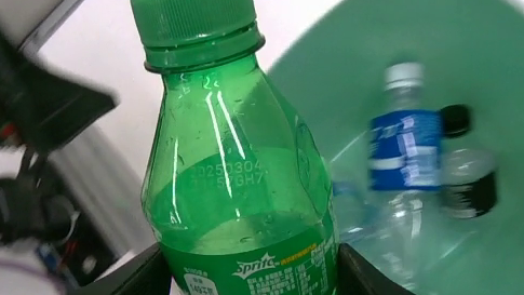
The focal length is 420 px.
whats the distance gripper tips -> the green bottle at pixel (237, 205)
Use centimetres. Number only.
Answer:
4.5
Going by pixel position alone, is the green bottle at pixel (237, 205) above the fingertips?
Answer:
yes
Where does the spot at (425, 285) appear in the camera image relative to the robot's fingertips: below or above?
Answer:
below
